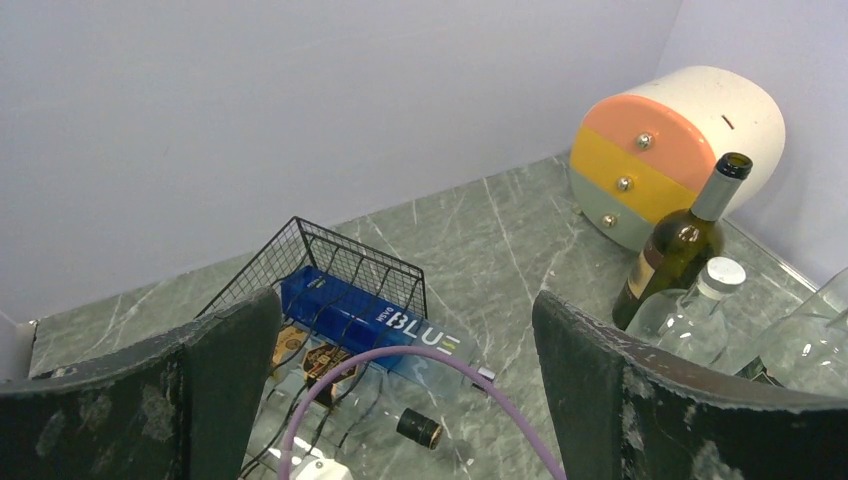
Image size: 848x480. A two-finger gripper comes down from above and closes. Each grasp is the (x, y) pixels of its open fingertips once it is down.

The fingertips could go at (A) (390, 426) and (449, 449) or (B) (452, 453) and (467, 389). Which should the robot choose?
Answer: A

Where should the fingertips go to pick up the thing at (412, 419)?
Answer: [[410, 454], [430, 415]]

